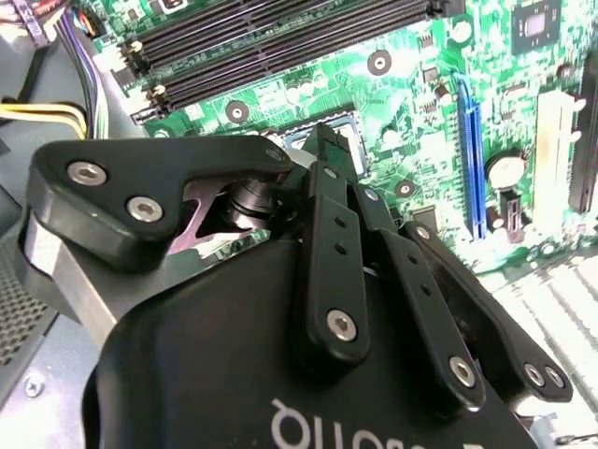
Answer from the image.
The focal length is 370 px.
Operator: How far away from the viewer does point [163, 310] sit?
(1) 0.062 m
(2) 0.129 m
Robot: (1) 0.062 m
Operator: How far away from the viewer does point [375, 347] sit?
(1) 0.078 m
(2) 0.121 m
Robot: (1) 0.078 m
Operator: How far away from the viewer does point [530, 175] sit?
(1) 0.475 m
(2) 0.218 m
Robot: (2) 0.218 m
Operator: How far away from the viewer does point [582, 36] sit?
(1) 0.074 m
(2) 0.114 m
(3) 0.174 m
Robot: (3) 0.174 m
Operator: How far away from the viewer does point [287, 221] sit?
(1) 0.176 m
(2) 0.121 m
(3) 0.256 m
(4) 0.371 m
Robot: (2) 0.121 m
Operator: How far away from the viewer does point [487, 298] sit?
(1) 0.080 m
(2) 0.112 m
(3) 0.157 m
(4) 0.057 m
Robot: (2) 0.112 m
